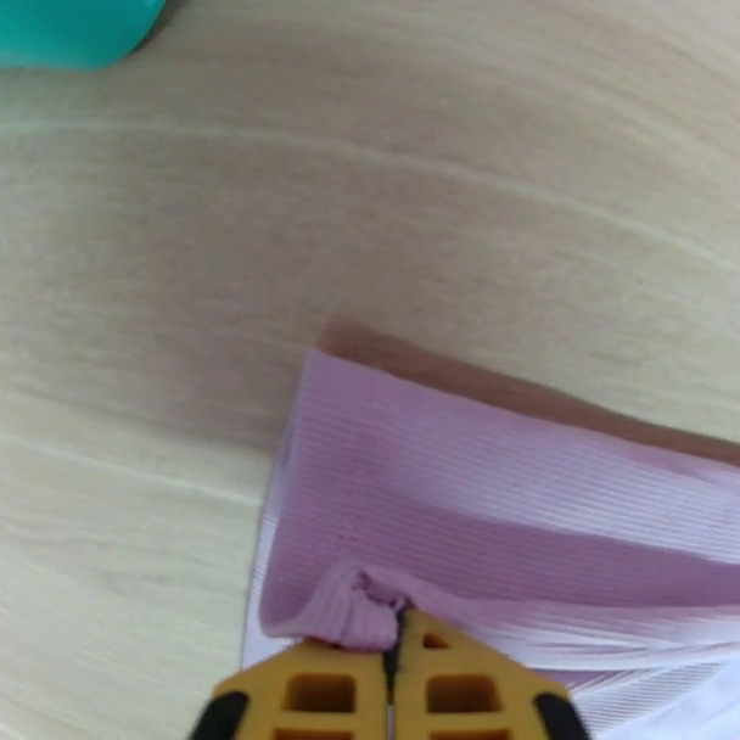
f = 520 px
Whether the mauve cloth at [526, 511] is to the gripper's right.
yes
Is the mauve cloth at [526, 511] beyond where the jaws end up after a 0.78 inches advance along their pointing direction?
yes
